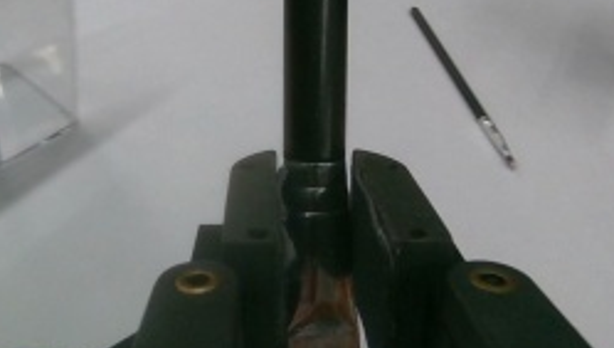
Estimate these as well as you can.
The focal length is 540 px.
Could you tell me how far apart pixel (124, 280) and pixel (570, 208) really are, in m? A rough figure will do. Around 0.23 m
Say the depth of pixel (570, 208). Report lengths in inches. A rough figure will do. Around 11 in
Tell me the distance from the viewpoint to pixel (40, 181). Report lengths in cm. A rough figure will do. Around 21 cm
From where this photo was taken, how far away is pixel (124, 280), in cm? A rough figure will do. Around 19 cm
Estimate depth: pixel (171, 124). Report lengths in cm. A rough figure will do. Around 25 cm
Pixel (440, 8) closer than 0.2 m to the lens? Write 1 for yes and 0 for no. 0
